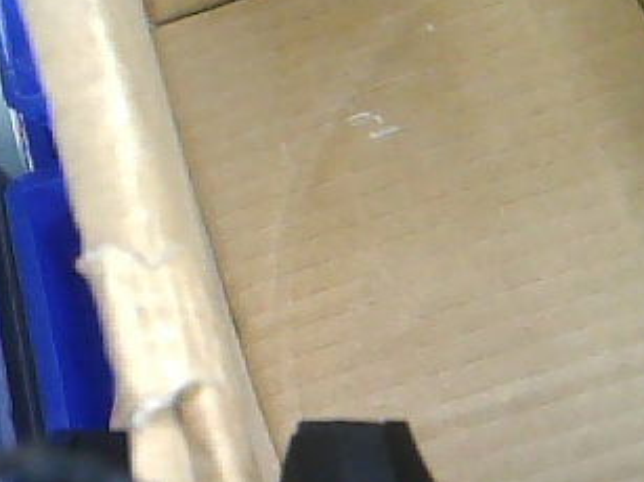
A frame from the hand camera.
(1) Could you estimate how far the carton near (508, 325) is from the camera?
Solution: around 30.5cm
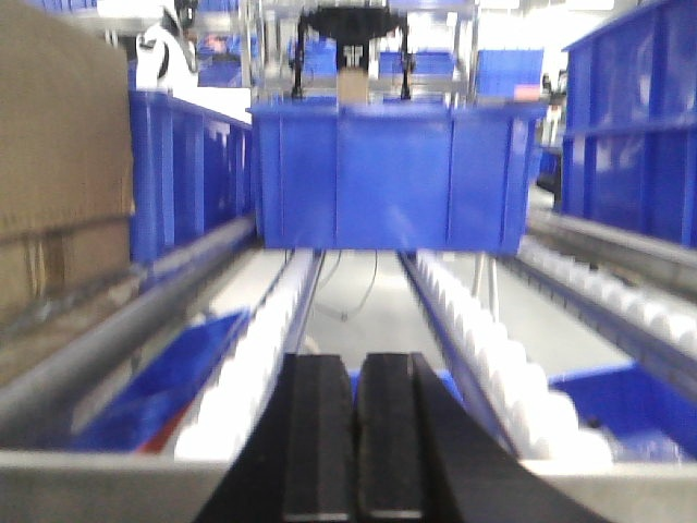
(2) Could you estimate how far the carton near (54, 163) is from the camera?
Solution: around 32.6cm
